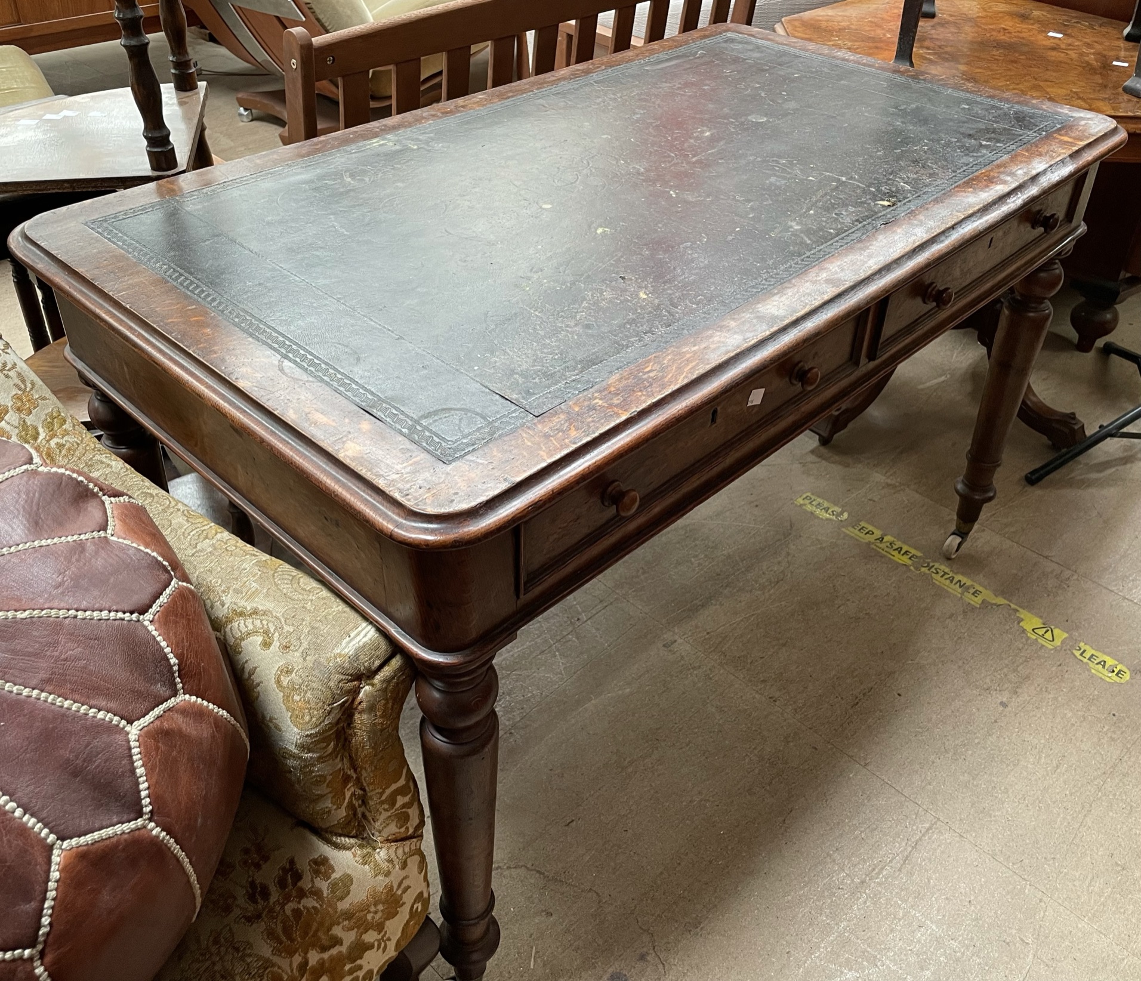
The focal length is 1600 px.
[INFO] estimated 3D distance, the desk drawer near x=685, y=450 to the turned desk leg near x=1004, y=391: 3.1 ft
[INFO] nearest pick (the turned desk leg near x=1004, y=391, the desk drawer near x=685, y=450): The desk drawer
